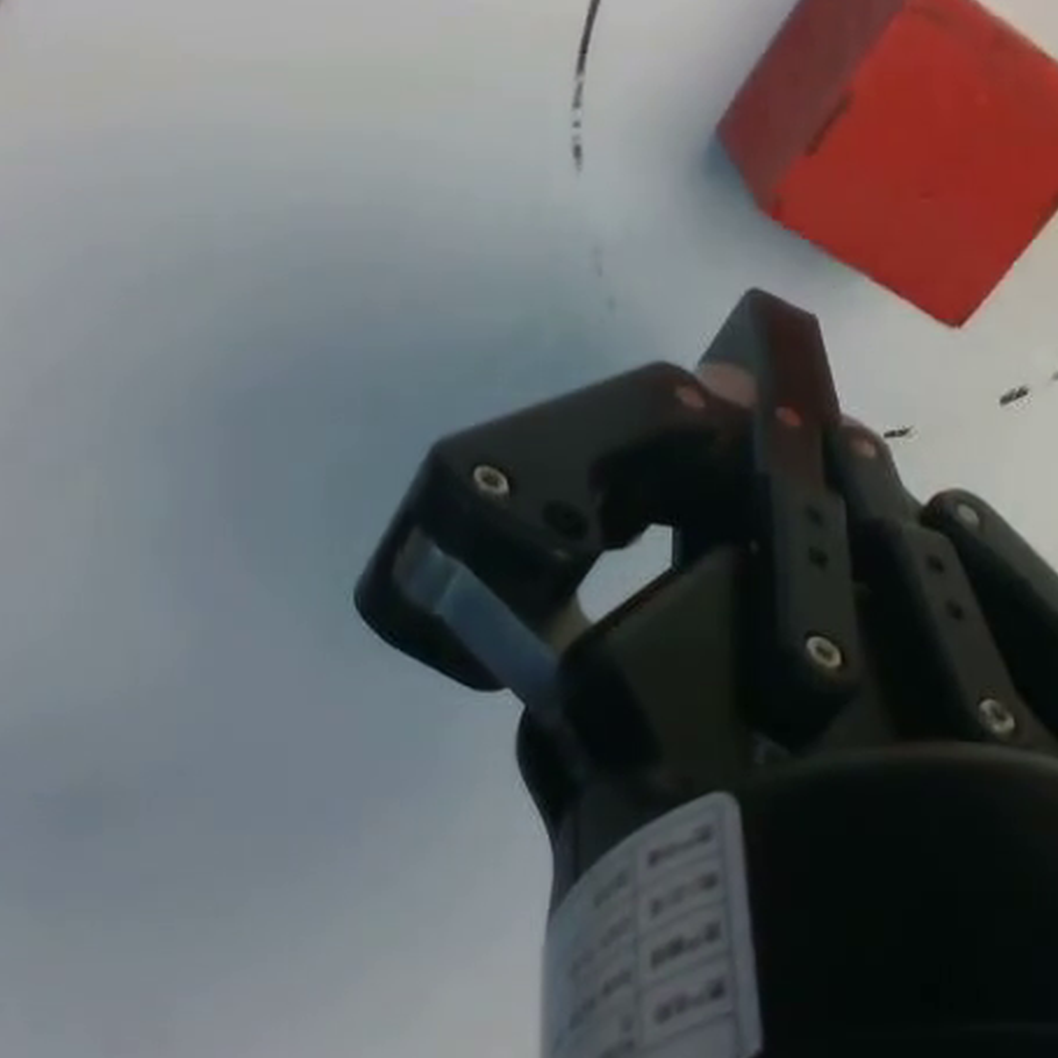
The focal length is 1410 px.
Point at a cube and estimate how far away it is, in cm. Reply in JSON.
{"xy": [924, 138], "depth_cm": 25.9}
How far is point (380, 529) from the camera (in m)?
0.358
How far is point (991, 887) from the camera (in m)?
0.110
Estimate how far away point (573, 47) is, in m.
0.293
